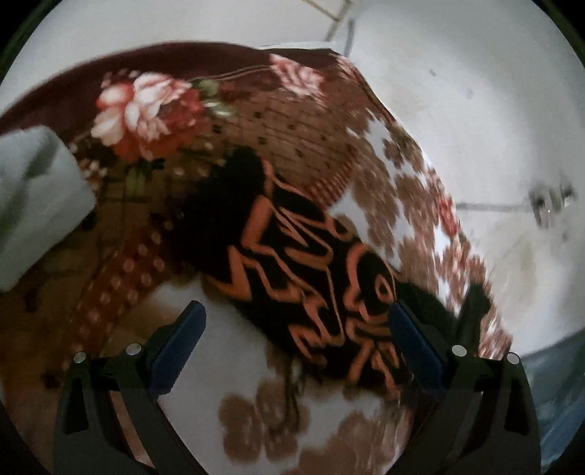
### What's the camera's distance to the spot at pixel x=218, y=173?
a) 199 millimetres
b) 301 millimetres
a

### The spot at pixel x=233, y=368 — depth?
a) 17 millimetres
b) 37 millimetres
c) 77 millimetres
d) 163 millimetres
d

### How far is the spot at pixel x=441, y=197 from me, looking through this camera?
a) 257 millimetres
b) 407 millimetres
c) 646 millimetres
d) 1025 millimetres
c

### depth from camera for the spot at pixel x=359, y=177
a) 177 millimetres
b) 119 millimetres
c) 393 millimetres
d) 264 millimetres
c

